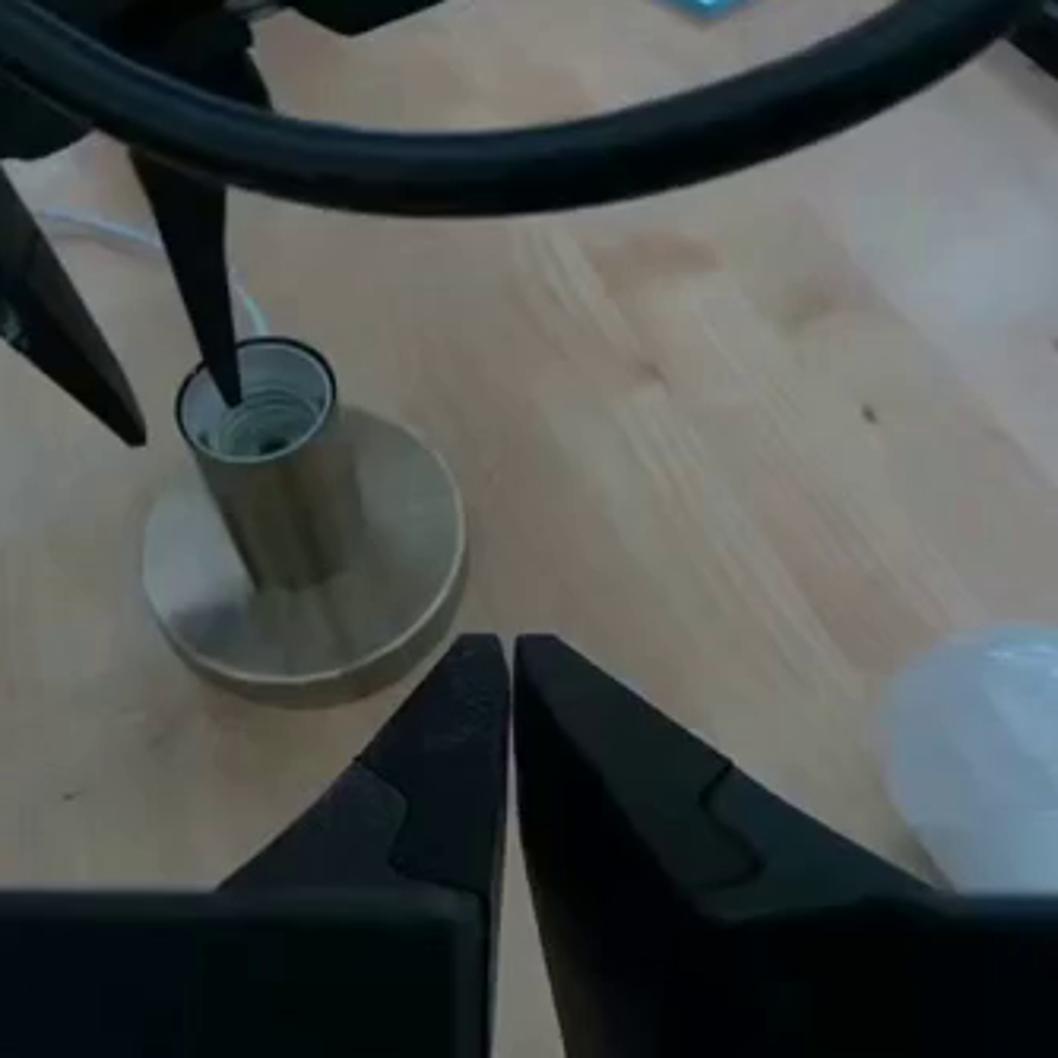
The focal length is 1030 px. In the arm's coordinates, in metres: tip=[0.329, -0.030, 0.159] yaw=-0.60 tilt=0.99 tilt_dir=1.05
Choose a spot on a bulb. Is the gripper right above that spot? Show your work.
Bulb: pixel (1034, 749)
Going straight down, the gripper lands at: (537, 980)
Gap right in the image: about 0.133 m
Gap up in the image: about 0.052 m
Image right, in the arm's axes = (cos(yaw), sin(yaw)) = (cos(-0.60), sin(-0.60)) = (0.825, -0.565)
Image up, in the arm's axes = (-sin(yaw), cos(yaw)) = (0.565, 0.825)
Move = gap right * image right + gap up * image up = 0.133 * (0.825, -0.565) + 0.052 * (0.565, 0.825) = (0.139, -0.032) m
Goal = tip + move = (0.329, -0.030) + (0.139, -0.032) = (0.468, -0.062) m
Length of the move = sqrt(0.139^2 + (-0.032)^2) = 0.143 m
Lined up (within 0.02 m)? 0.143 >= 0.02, so no
